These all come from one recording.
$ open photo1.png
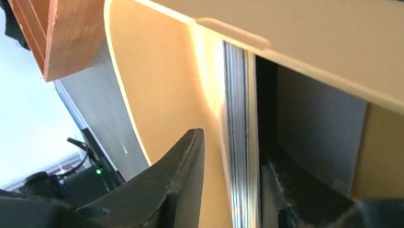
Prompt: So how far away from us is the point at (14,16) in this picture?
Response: Its depth is about 18 inches.

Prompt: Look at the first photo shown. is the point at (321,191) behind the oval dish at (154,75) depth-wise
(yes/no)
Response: no

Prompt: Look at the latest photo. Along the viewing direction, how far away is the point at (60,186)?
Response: Maybe 24 inches.

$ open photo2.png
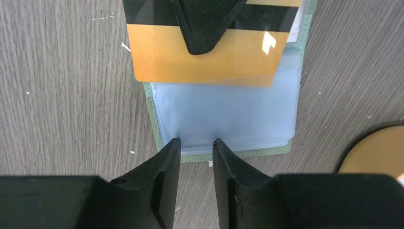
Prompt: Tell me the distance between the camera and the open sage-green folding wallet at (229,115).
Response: Roughly 6 inches.

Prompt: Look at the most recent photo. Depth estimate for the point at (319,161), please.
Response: 7 inches, roughly.

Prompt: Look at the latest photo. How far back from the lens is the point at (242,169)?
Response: Somewhere near 3 inches.

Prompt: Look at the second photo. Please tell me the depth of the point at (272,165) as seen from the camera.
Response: It's roughly 7 inches from the lens.

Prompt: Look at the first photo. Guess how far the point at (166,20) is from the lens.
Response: The depth is 6 inches.

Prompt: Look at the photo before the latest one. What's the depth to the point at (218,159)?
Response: It's about 7 inches away.

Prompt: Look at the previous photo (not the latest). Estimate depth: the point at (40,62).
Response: The camera is 17 inches from the point at (40,62).

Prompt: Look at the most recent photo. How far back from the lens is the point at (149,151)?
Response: It's about 6 inches away.

